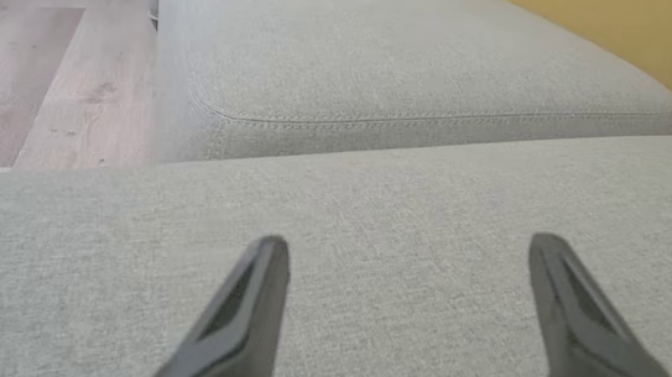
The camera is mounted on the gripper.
**Not the pixel distance, the real one: how far is point (511, 304) from point (235, 375) (inches)?**
about 6.3 inches

**Which is farther from the spot the photo was taken from, point (6, 150) or point (511, 304)?**
point (6, 150)

**For my depth test, please say which of point (130, 314) and point (235, 375) is the farther object.**
point (130, 314)

**Which is nearer to us in this shot, point (550, 35) or point (486, 346)?**
point (486, 346)

